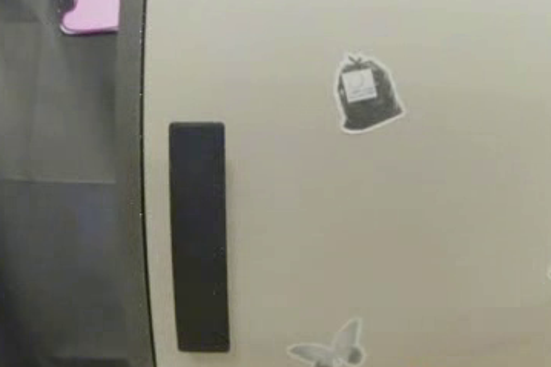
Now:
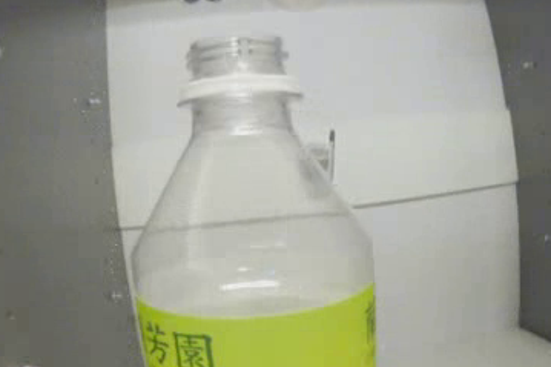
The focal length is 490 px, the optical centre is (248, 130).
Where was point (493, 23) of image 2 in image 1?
hidden
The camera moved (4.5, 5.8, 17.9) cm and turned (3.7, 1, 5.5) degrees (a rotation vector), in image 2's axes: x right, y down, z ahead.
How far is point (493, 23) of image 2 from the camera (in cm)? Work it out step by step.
Match in image 1: hidden, so can't triangulate
Depth by eye ≈ 42.1 cm
